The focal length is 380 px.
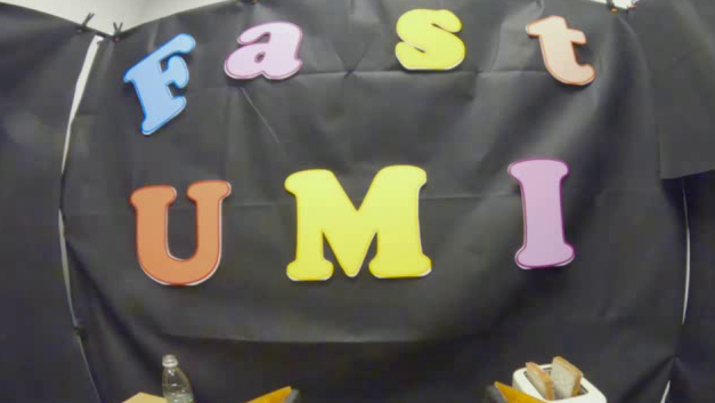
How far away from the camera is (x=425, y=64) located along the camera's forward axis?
0.957 meters

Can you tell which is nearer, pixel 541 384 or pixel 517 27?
pixel 541 384

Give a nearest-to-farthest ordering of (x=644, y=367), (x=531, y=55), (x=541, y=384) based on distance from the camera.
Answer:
1. (x=541, y=384)
2. (x=644, y=367)
3. (x=531, y=55)

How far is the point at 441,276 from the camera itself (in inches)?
32.84

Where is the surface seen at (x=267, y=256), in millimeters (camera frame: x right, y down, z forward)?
(-222, 147, 873)

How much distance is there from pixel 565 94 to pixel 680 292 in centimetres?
74.8

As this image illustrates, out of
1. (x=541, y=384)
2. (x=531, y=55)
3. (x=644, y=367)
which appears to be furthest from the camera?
(x=531, y=55)

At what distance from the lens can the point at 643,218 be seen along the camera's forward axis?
0.794m

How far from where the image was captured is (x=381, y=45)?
0.976 meters

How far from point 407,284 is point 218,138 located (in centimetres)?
65.6

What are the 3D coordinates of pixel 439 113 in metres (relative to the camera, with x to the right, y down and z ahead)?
(0.210, -0.267, 0.928)

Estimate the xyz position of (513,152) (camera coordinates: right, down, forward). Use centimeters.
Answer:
(40.0, -15.5, 88.9)

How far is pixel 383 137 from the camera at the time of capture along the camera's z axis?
0.928m

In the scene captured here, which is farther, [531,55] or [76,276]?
[531,55]

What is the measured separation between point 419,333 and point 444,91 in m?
0.709

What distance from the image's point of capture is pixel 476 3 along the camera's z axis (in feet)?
3.278

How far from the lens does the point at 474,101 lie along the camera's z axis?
928 mm

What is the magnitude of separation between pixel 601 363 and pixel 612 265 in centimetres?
30.6

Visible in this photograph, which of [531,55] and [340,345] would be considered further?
[531,55]

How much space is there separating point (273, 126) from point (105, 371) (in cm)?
95.1

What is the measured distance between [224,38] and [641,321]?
1.541 meters

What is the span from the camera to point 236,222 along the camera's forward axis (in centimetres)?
89.2

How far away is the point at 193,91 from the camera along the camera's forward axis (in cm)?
95.9
